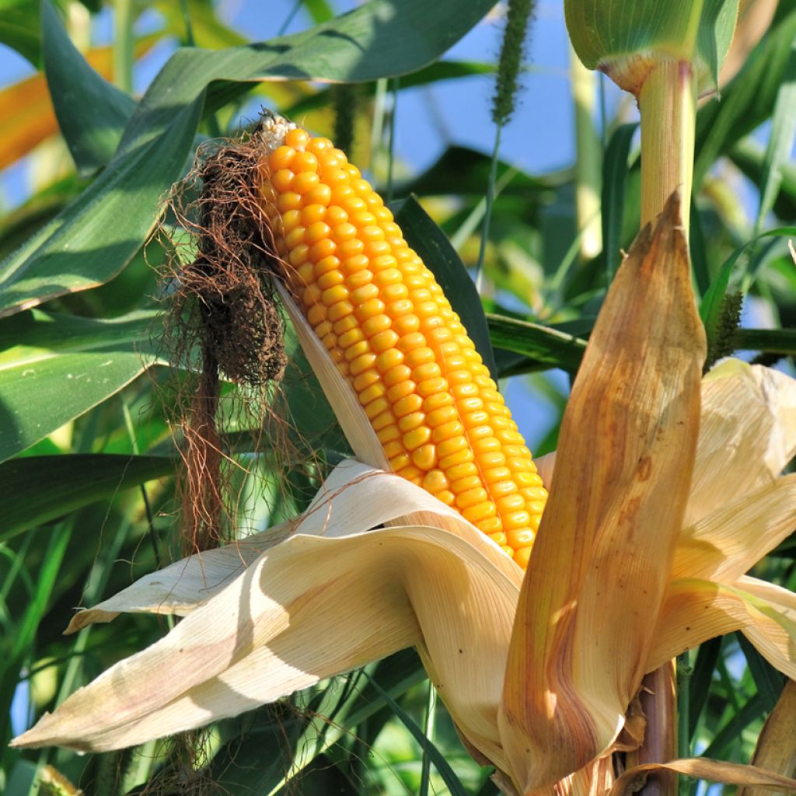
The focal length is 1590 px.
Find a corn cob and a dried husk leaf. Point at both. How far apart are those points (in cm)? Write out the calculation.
Corn cob: pixel (396, 340), depth ≈ 59.0 cm
Dried husk leaf: pixel (309, 622), depth ≈ 54.8 cm
Gap in the image plane ≈ 10.3 cm
Depth gap = 59.0 - 54.8 = 4.2 cm
Total distance = √(gap in the image plane² + depth gap²) = √(10.3² + 4.2²) = 11.1 cm
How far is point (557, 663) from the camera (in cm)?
51.3
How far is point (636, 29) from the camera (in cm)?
54.6
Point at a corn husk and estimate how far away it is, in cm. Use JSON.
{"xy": [608, 520], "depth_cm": 49.9}
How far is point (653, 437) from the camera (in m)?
0.486
